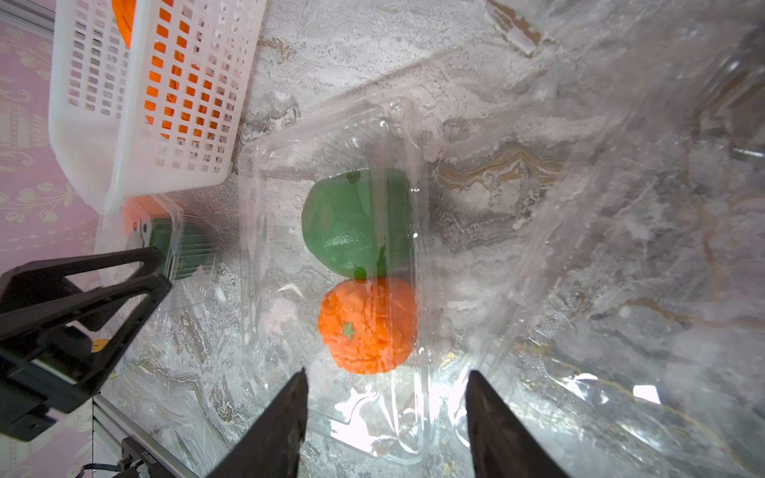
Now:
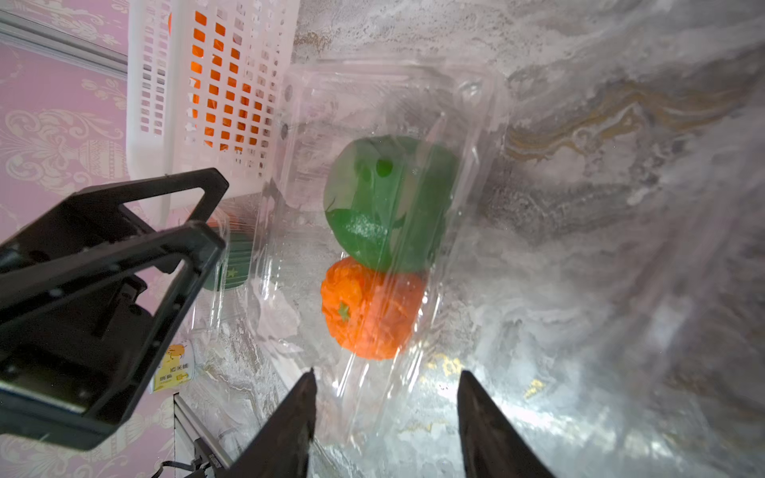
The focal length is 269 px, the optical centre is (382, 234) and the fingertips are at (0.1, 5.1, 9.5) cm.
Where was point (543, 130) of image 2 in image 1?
[464, 168]
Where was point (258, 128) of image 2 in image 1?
[217, 123]
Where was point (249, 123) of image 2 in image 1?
[208, 119]
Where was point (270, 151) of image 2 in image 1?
[228, 147]
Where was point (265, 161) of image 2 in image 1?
[222, 156]
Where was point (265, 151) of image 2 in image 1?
[223, 146]
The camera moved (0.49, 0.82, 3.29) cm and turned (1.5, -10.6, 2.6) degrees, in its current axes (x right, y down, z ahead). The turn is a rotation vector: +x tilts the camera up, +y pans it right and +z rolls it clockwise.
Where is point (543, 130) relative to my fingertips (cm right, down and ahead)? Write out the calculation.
Match in image 1: (464, 168)
Lens distortion: small
Without the rotation = (464, 168) rotated by (-1.5, 10.6, -2.6) degrees = (518, 166)
Disparity in y = 166 - 130 = 36 px
Pixels from centre = 166 - 234 = -68 px
Depth = (focal length × move down - pixels from centre × move ahead) / disparity = (269 × 0.82 - (-68) × 3.29) / 36 = (220.58 - (-223.72)) / 36 = 444.3 / 36 = 12.3 cm
Right of the camera ≈ 7.3 cm
Down from the camera ≈ -4.5 cm
Offset = (right, down, depth) - fingertips = (7.3, -4.5, 12.3) - (0.1, 5.1, 9.5) = (7.2, -9.6, 2.8) cm
If I closed now, would that point be between the fingertips? no
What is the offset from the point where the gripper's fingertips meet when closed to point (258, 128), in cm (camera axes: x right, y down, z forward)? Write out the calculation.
Match in image 1: (217, 123)
Lens distortion: small
Without the rotation = (217, 123) rotated by (-1.5, 10.6, -2.6) degrees = (276, 146)
Disparity in x = 276 - 258 = 18 px
Pixels from centre = 276 - 382 = -106 px
Depth = (focal length × move right - pixels from centre × move ahead) / disparity = (269 × 0.49 - (-106) × 3.29) / 18 = (131.81 - (-348.74)) / 18 = 480.55 / 18 = 26.7 cm
Right of the camera ≈ -12.3 cm
Down from the camera ≈ -9.9 cm
Offset = (right, down, depth) - fingertips = (-12.3, -9.9, 26.7) - (0.1, 5.1, 9.5) = (-12.4, -15.0, 17.2) cm
If I closed now, would that point be between the fingertips? no
